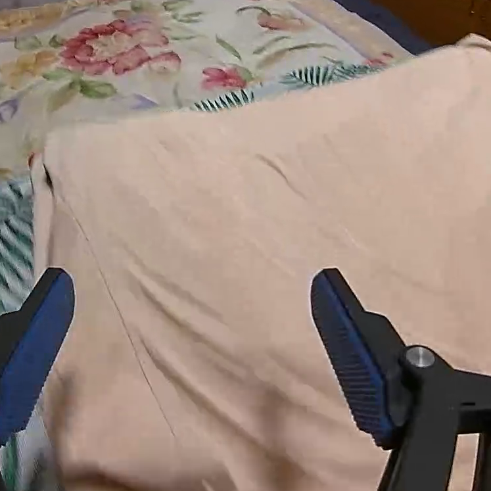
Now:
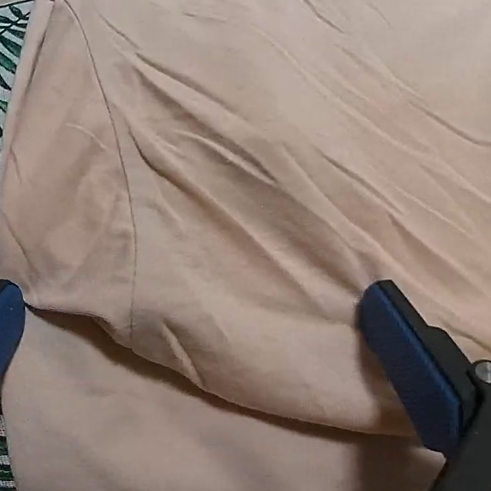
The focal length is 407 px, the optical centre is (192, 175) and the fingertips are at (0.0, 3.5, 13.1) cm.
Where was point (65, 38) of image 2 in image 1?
[73, 248]
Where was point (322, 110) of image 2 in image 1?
[296, 296]
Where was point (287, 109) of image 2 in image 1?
[268, 304]
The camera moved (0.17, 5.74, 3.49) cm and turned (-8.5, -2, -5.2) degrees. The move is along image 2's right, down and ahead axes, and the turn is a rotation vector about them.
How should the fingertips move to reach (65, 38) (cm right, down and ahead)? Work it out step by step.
Same point in image 1: (73, 248)
Lens distortion: too large to triangulate
Estimated depth ≈ 15.6 cm
Right of the camera ≈ -5.3 cm
Down from the camera ≈ -5.7 cm
From the fingertips = (right, down, depth) - fingertips = (-5.3, -5.7, 15.6) - (0.0, 3.5, 13.1) = (-5.3, -9.2, 2.5) cm
Is that point where the fingertips would close? no
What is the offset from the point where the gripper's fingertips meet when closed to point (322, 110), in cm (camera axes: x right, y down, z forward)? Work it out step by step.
Same point in image 1: (296, 296)
Lens distortion: too large to triangulate
Estimated depth ≈ 13.9 cm
Right of the camera ≈ 4.6 cm
Down from the camera ≈ -2.3 cm
From the fingertips = (right, down, depth) - fingertips = (4.6, -2.3, 13.9) - (0.0, 3.5, 13.1) = (4.6, -5.8, 0.8) cm
Is that point where the fingertips would close? no
